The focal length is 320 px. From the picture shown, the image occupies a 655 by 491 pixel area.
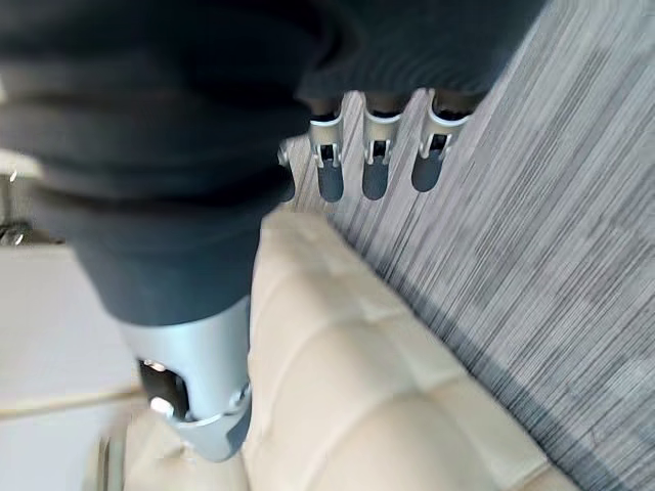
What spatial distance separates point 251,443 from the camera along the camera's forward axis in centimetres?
66.7

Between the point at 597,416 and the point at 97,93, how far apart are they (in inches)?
27.92

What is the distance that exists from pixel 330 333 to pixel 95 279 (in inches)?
22.19

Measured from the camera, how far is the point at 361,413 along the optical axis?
0.478 metres

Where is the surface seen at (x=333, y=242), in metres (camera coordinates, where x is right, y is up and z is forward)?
(0.056, 0.056, 0.993)

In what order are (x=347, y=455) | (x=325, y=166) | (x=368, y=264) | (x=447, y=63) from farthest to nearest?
(x=368, y=264), (x=347, y=455), (x=325, y=166), (x=447, y=63)

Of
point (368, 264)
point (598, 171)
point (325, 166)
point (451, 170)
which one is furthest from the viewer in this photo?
point (368, 264)

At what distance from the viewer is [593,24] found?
539 millimetres

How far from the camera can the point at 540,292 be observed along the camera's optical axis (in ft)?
1.906

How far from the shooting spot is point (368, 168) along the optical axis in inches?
6.44

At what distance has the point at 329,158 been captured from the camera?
5.81 inches

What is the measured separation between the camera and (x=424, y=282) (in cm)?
78.1

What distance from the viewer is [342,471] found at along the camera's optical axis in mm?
450

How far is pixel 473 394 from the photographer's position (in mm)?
584

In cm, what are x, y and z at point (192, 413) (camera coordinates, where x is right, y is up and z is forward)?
(-2.6, -3.2, 6.7)

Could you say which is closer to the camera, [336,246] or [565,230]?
[565,230]

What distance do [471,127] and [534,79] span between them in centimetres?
13.2

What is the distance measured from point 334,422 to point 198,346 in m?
0.484

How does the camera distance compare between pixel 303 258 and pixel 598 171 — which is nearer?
pixel 598 171

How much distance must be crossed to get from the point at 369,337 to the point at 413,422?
18.1 cm

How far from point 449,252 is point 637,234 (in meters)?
0.305

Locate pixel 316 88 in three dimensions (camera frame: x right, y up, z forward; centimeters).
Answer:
(0.0, 3.5, 6.5)

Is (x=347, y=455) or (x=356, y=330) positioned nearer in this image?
(x=347, y=455)
